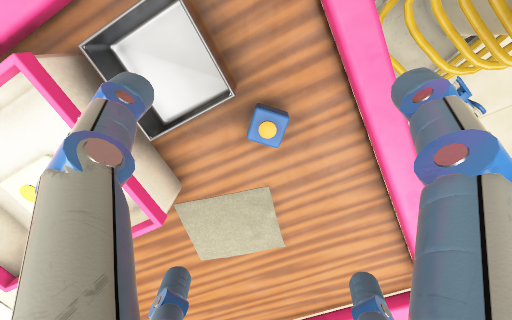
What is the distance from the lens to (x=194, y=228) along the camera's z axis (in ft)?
1.366

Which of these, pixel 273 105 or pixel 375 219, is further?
pixel 375 219

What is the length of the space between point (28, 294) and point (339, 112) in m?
0.327

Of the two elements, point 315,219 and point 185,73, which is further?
point 315,219

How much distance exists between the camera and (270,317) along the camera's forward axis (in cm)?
51.6

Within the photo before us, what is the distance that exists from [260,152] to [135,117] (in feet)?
0.872

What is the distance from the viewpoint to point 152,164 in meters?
0.330

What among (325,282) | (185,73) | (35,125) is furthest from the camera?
(325,282)

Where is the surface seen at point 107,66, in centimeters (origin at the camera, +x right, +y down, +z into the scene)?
(-16.8, -10.6, 27.7)

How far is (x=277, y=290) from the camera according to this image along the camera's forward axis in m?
0.478

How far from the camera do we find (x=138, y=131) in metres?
0.332

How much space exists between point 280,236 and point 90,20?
0.396m

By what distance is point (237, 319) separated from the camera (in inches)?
20.62

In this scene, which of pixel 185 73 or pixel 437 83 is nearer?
pixel 437 83

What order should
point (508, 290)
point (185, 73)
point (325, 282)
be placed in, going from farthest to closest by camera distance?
point (325, 282), point (185, 73), point (508, 290)

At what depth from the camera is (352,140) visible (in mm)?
336

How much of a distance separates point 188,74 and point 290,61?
127 mm

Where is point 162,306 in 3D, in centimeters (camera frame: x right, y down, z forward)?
(-5.1, 8.0, 13.4)

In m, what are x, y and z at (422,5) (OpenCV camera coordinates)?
(0.429, -0.398, 0.631)

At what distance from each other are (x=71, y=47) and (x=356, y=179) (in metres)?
0.415

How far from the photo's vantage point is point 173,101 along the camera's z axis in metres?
0.321

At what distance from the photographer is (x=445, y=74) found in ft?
2.107

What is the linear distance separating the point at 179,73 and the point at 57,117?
0.614 ft
